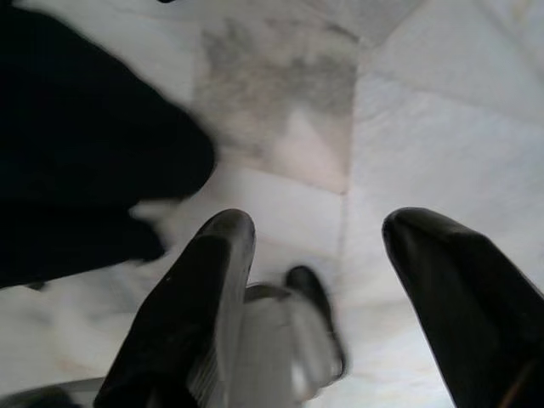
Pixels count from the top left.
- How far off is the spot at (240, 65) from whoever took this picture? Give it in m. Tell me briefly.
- It's roughly 0.653 metres from the lens.
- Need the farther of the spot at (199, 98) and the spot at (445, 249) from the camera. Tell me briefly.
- The spot at (199, 98) is the farther one.
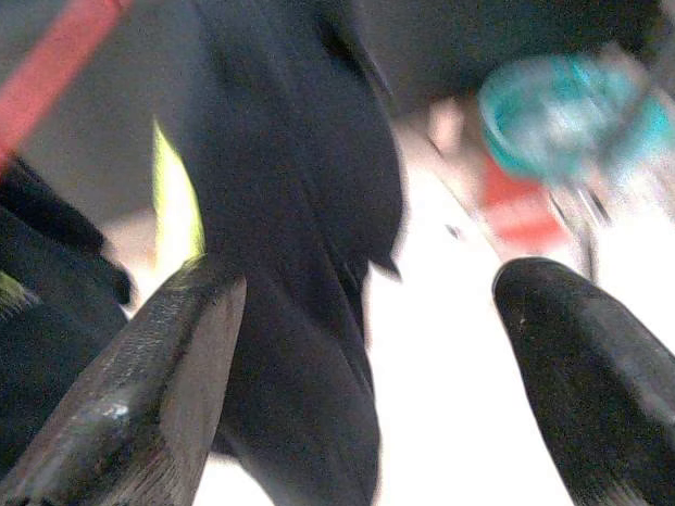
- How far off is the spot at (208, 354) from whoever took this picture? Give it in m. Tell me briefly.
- It's roughly 0.074 metres from the lens.
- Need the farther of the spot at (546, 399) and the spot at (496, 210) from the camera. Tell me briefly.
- The spot at (496, 210) is the farther one.
